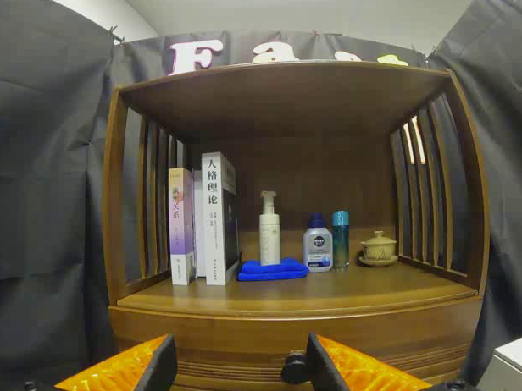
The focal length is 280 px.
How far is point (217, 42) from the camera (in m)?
1.08
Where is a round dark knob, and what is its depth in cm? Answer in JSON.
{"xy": [295, 369], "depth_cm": 28.0}
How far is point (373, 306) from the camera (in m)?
0.31
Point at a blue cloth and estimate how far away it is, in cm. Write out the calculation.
Pixel: (253, 272)
Opposite edges: (239, 271), (307, 268)
Size in the image = √((307 - 239)² + (271 - 268)²) = 68 px
Physical size ≈ 12.8 cm
Depth = focal length × physical size / size in the image = 280 × 12.8 / 68 = 52.7 cm
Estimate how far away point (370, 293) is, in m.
0.37
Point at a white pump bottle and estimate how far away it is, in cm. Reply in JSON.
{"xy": [269, 219], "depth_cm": 57.1}
